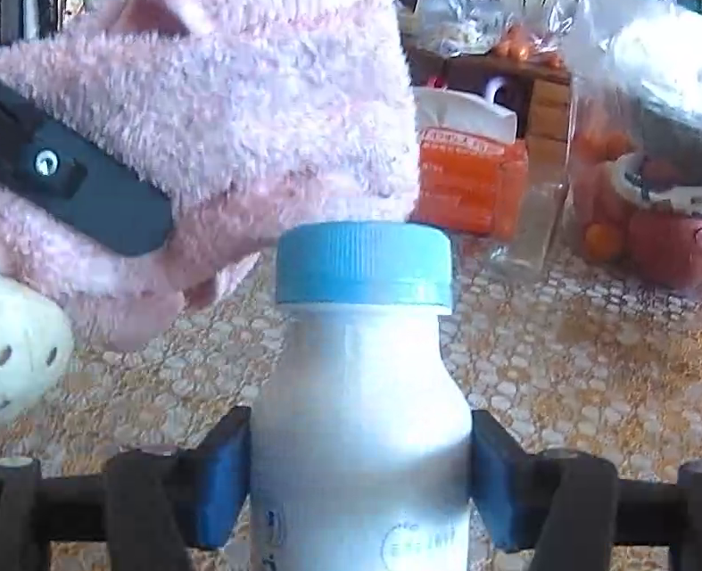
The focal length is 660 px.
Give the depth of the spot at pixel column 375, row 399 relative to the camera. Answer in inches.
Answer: Depth: 4.4 in.
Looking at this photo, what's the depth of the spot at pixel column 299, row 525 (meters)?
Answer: Somewhere near 0.111 m.
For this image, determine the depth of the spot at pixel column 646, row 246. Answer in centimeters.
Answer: Depth: 49.0 cm.
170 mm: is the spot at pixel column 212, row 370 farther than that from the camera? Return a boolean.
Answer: True
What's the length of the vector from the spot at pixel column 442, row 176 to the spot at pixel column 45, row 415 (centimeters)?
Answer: Just about 35.7 cm.
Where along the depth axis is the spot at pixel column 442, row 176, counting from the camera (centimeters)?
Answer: The depth is 52.9 cm.
